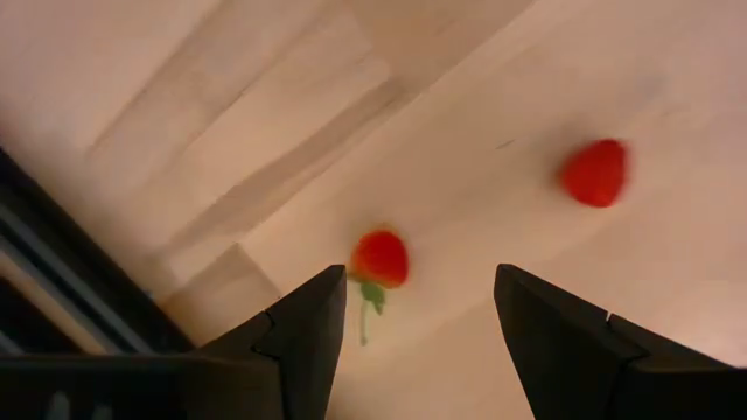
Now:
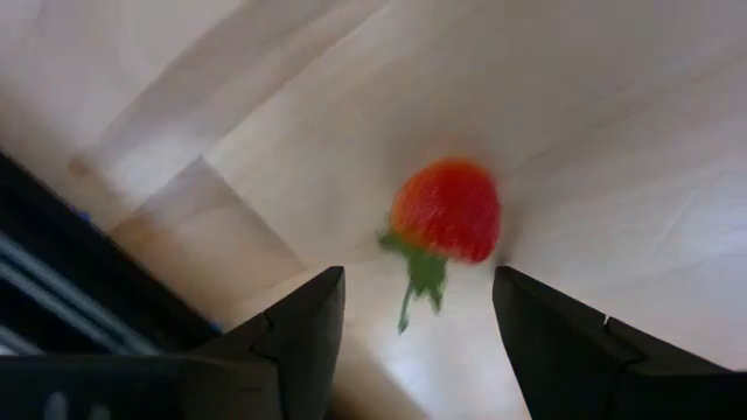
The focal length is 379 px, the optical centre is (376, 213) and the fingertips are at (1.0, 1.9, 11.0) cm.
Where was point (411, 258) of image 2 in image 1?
[363, 284]
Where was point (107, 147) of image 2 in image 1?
[173, 245]
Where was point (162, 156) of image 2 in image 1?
[209, 247]
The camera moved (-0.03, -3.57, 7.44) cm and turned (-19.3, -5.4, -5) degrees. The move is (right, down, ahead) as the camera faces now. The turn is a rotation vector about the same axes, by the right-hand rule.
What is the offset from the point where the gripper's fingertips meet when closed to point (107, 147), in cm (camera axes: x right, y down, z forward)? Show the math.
In image 1: (173, 245)
Lens distortion: small
Without the rotation = (173, 245) rotated by (19.3, 5.4, 5) degrees = (214, 100)
Shift in x = 214 - 107 = 107 px
Pixels from centre = 214 - 376 = -162 px
Depth = (focal length * move right - pixels from centre * move ahead) / shift = (379 * (-0.03) - (-162) * 7.44) / 107 = (-11.37 - (-1205.28)) / 107 = 1193.91 / 107 = 11.2 cm
Right of the camera ~ -8.1 cm
Down from the camera ~ -2.0 cm
From the fingertips = (right, down, depth) - fingertips = (-8.1, -2.0, 11.2) - (1.0, 1.9, 11.0) = (-9.1, -3.9, 0.2) cm
Between the fingers? no
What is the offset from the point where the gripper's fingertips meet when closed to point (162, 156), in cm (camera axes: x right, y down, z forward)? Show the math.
In image 1: (209, 247)
Lens distortion: small
Without the rotation = (209, 247) rotated by (19.3, 5.4, 5) degrees = (249, 105)
Shift in x = 249 - 162 = 87 px
Pixels from centre = 249 - 376 = -127 px
Depth = (focal length * move right - pixels from centre * move ahead) / shift = (379 * (-0.03) - (-127) * 7.44) / 87 = (-11.37 - (-944.88)) / 87 = 933.51 / 87 = 10.7 cm
Right of the camera = (x - centre x) * depth / focal length = (162 - 376) * 10.7 / 379 = -6.0 cm
Down from the camera = (y - centre y) * depth / focal length = (156 - 213) * 10.7 / 379 = -1.6 cm
From the fingertips = (right, down, depth) - fingertips = (-6.0, -1.6, 10.7) - (1.0, 1.9, 11.0) = (-7.0, -3.5, -0.3) cm
Between the fingers? no
